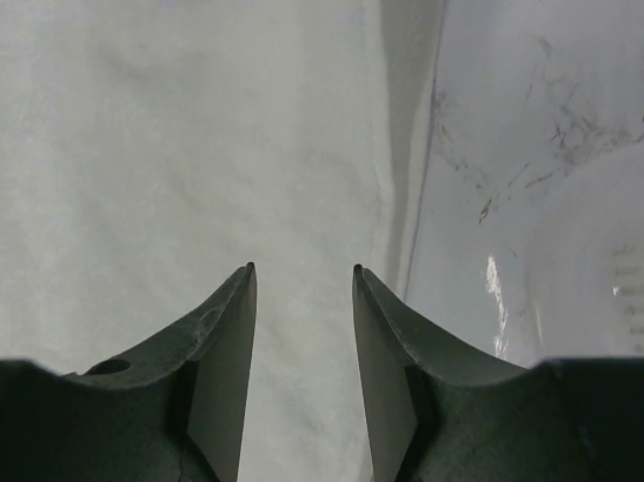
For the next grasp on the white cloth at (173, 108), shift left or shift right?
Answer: Pretty sure it's left.
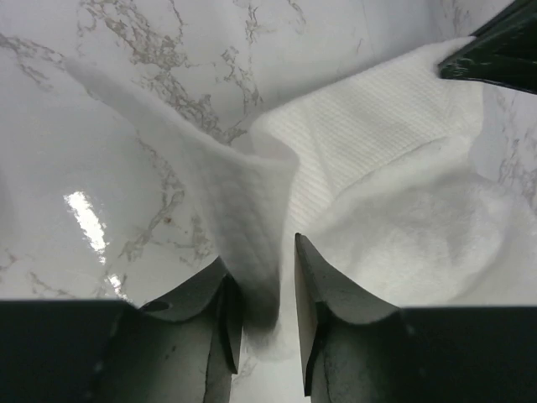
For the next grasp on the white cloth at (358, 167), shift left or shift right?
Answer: Pretty sure it's right.
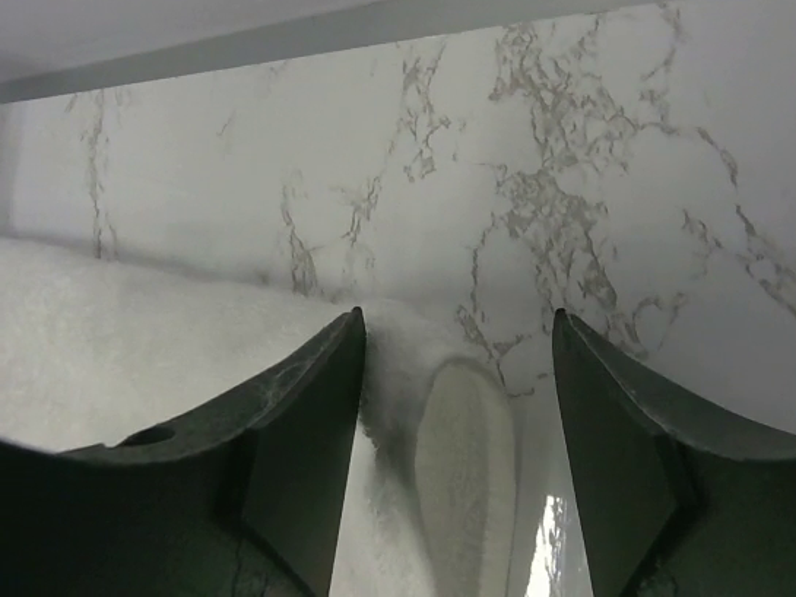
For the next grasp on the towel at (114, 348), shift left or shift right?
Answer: Pretty sure it's left.
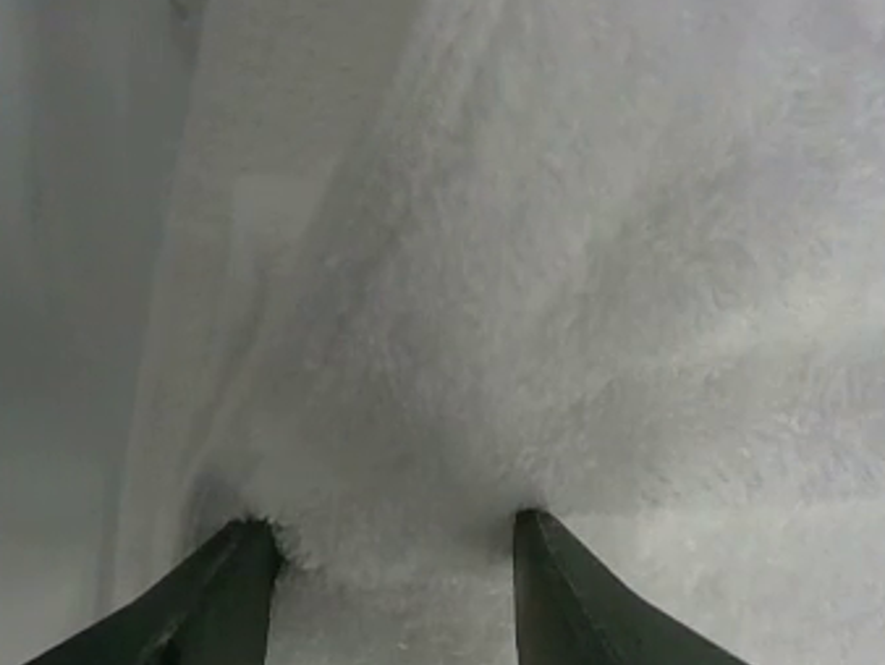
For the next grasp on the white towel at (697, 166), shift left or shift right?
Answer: Pretty sure it's right.
